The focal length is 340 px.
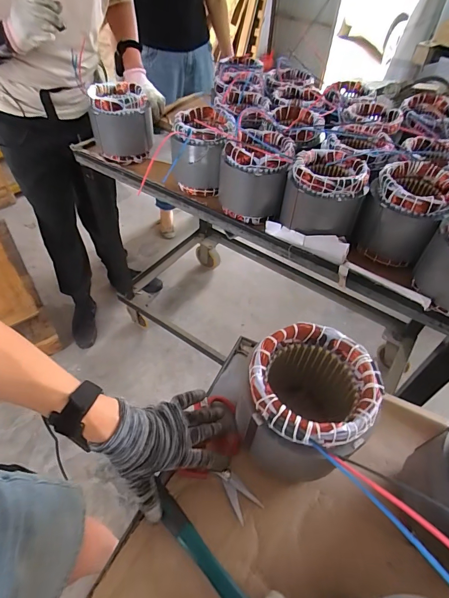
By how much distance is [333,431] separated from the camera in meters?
0.335

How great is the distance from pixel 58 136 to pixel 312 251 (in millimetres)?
866

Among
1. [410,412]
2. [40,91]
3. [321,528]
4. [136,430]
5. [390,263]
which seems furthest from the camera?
[40,91]

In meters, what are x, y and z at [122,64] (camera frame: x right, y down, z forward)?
(-0.309, -0.712, 1.039)

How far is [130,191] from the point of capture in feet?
7.019

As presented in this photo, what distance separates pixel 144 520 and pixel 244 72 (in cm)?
106.6

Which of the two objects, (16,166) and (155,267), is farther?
(155,267)

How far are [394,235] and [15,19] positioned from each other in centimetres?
88.2

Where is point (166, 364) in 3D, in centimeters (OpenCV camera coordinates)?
(-25.5, 29.1, 151.7)

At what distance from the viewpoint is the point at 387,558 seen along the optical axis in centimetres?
39.7

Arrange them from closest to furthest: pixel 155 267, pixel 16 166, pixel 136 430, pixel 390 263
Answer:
1. pixel 136 430
2. pixel 390 263
3. pixel 16 166
4. pixel 155 267

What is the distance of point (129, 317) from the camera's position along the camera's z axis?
156.8 centimetres

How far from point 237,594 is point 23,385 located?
0.995ft

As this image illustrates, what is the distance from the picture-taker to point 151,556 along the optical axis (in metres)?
0.381

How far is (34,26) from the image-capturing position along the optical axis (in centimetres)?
70.3

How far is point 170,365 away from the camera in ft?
4.961

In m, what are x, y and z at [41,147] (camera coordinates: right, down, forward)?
(-0.557, -0.462, 1.043)

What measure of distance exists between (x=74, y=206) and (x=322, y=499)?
1172 mm

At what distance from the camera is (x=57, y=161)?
1091 millimetres

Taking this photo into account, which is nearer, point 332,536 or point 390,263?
point 332,536

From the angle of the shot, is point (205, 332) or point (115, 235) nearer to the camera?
point (115, 235)

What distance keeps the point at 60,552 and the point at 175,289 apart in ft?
4.192

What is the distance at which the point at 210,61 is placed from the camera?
151.6 cm
